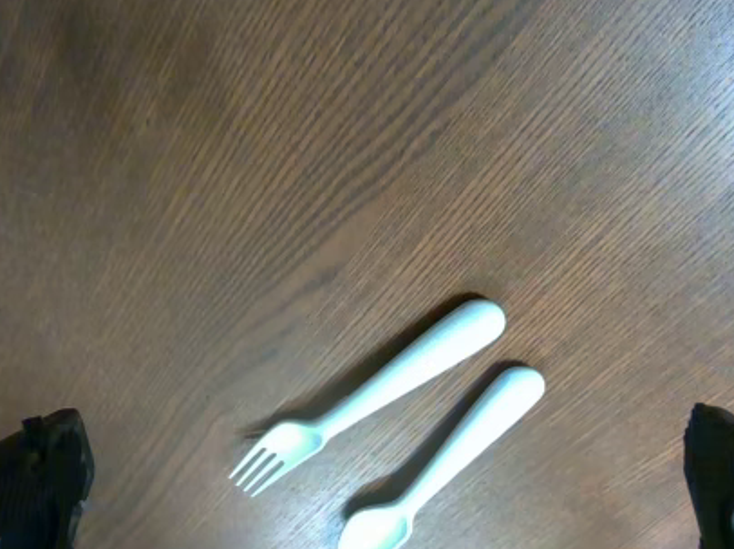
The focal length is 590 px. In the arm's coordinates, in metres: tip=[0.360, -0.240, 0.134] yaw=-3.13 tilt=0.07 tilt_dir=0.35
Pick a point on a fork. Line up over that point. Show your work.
Fork: at (469, 329)
Going straight down, the gripper lands at: (398, 157)
Gap right in the picture ≈ 0.031 m
Gap up in the picture ≈ -0.073 m
Picture right, in the arm's axes = (cos(yaw), sin(yaw)) = (cos(-3.13), sin(-3.13)) = (-1.000, -0.012)
Picture up, in the arm's axes = (-sin(yaw), cos(yaw)) = (0.012, -1.000)
Move = gap right * picture right + gap up * picture up = 0.031 * (-1.000, -0.012) + (-0.073) * (0.012, -1.000) = (-0.032, 0.073) m
Target = tip + move = (0.360, -0.240) + (-0.032, 0.073) = (0.328, -0.167) m
Distance to move = sqrt((-0.032)^2 + 0.073^2) = 0.080 m
Lined up before moving (within 0.02 m)? 0.080 >= 0.02, so no
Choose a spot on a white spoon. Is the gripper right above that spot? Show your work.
White spoon: at (489, 416)
Going straight down, the gripper lands at: (398, 157)
Gap right in the picture ≈ 0.045 m
Gap up in the picture ≈ -0.122 m
Picture right, in the arm's axes = (cos(yaw), sin(yaw)) = (cos(-3.13), sin(-3.13)) = (-1.000, -0.012)
Picture up, in the arm's axes = (-sin(yaw), cos(yaw)) = (0.012, -1.000)
Move = gap right * picture right + gap up * picture up = 0.045 * (-1.000, -0.012) + (-0.122) * (0.012, -1.000) = (-0.046, 0.121) m
Target = tip + move = (0.360, -0.240) + (-0.046, 0.121) = (0.314, -0.119) m
Distance to move = sqrt((-0.046)^2 + 0.121^2) = 0.129 m
Lined up (within 0.02 m)? 0.129 >= 0.02, so no
